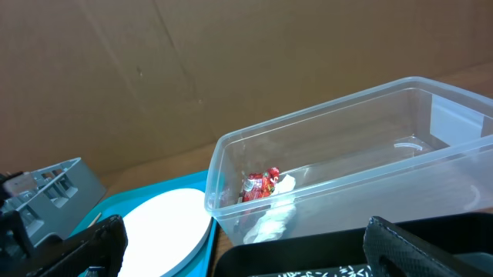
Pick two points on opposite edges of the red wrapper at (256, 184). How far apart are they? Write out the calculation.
Real span ~ 5.5 cm
Endpoints: (243, 188), (276, 180)
Apparent span = sqrt((276 - 243)**2 + (188 - 180)**2) = 34 px
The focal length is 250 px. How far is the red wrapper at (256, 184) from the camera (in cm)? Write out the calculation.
Distance = focal length * real span / apparent span = 250 * 5.5 / 34 = 40.4 cm
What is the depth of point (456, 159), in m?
0.226
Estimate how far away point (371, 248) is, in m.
0.090
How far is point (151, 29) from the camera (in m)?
0.543
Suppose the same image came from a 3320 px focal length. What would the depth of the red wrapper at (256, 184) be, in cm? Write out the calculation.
Distance = focal length * real span / apparent span = 3320 * 5.5 / 34 = 537.1 cm
